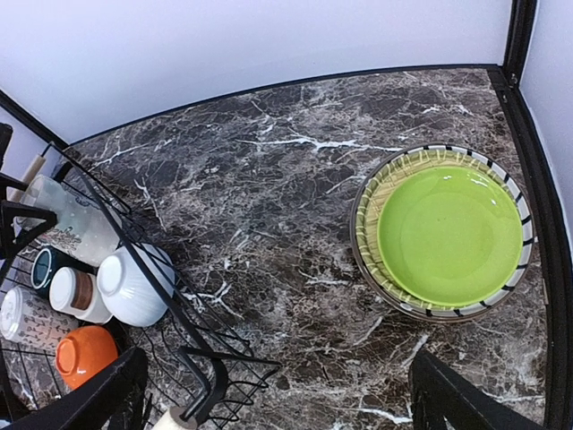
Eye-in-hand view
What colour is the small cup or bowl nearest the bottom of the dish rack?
It is orange.
Along the viewing direction, how far away is point (x=253, y=326) (cm)? No need to be exact. Use a full sentence.
From the viewpoint of this photo, point (x=253, y=326) is 35 centimeters away.
Who's closer to the camera, point (x=399, y=14) or point (x=386, y=374)? Use a full sentence.
The nearer to the camera, of point (x=399, y=14) and point (x=386, y=374), is point (x=386, y=374).
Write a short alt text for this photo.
A dark marbled surface with a stack of plates on the right and a black wire rack of cups and bowls on the left.
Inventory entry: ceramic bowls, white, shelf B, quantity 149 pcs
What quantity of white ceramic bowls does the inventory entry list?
149 pcs
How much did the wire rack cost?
The photo doesn't show a price, so I can't tell what the rack cost.
Is the stacked plates at (x=448, y=228) less than 35 centimeters from the camera? Reply YES or NO.
YES
